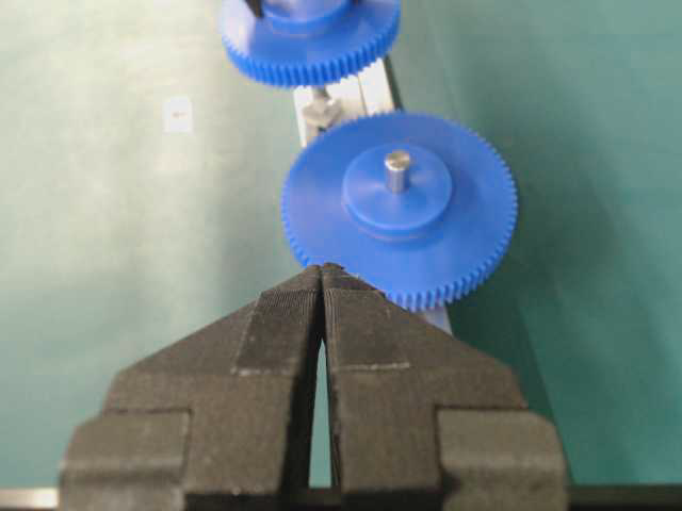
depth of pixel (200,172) 44.0 centimetres
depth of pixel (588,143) 43.0 centimetres
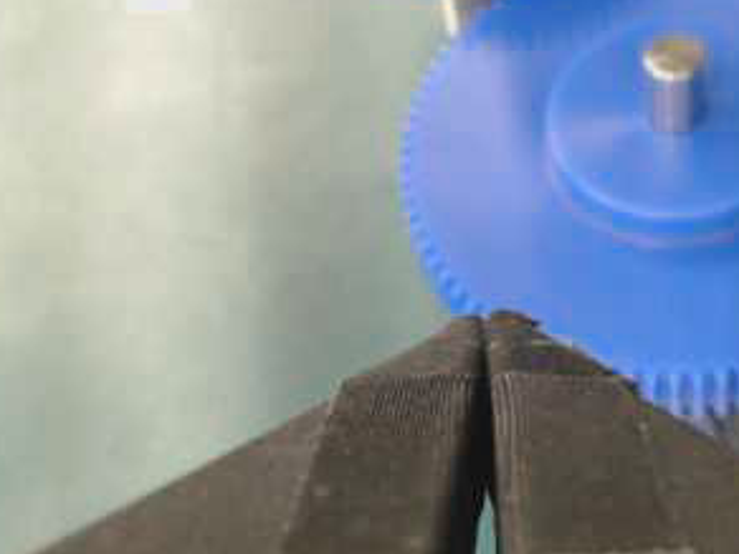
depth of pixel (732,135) 33.5 centimetres
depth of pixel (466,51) 37.1 centimetres
